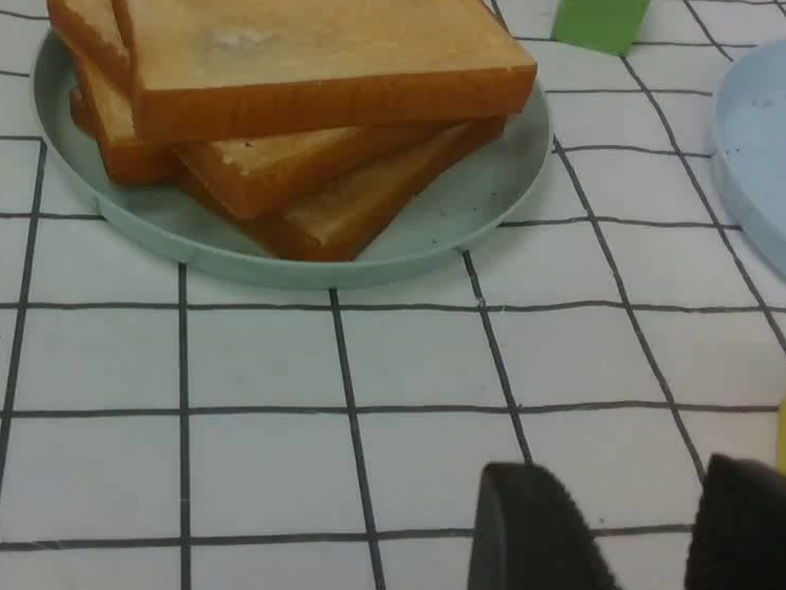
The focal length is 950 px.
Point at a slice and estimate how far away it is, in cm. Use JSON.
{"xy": [303, 17], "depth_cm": 28.5}
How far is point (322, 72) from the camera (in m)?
0.267
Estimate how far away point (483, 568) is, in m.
0.111
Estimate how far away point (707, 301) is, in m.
0.315
